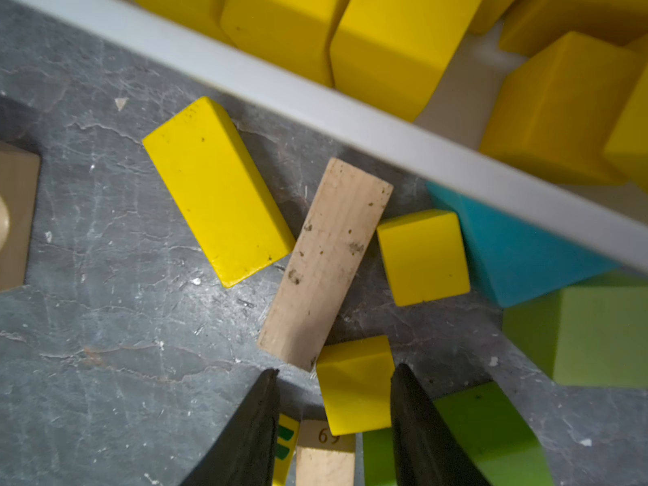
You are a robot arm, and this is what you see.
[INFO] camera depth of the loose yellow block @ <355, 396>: 108 mm
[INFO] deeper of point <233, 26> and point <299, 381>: Point <299, 381>
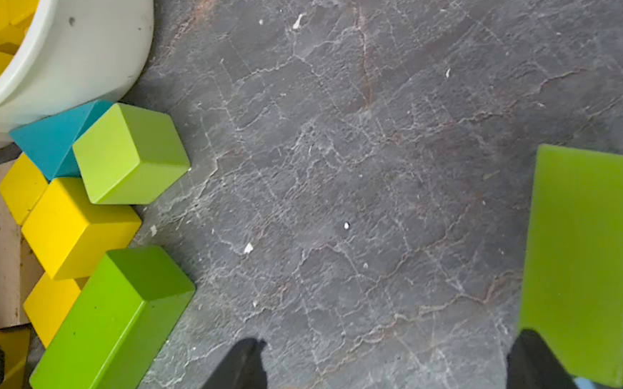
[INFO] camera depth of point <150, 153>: 216 mm
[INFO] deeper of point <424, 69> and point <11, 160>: Point <11, 160>
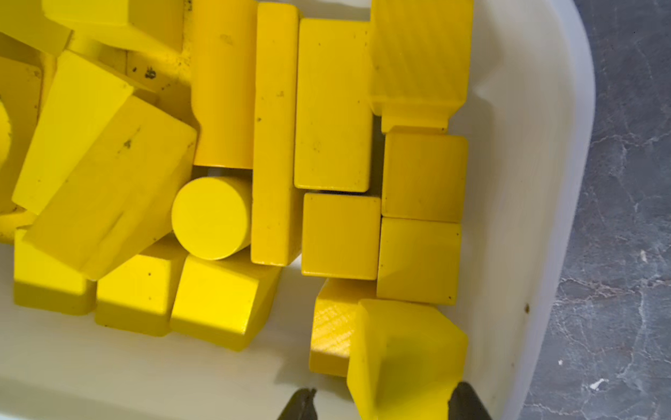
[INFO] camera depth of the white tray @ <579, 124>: 89 mm
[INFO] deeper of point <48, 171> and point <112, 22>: Point <48, 171>
